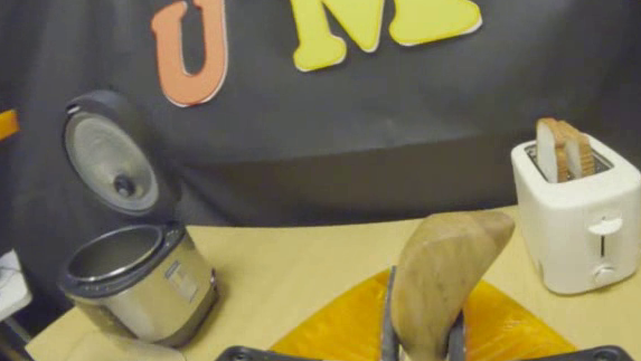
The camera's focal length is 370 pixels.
- does the open rice cooker @ x=140, y=281 exceed 90 centimetres in distance from the camera
(yes/no)
- no
- what is distance of the wooden spoon @ x=441, y=277 to the camera
Round it. Spell it out.
- nine centimetres
- camera-to-white toaster @ x=578, y=226 minus camera-to-orange mat @ x=335, y=332? Round it. Spell it out.
- eighteen centimetres
- Let me know the depth of the point at x=582, y=159. Round it. Spell it out.
- thirty-two centimetres
- What is the depth value of the point at x=582, y=37? Round it. Spell it out.
- thirty-nine centimetres
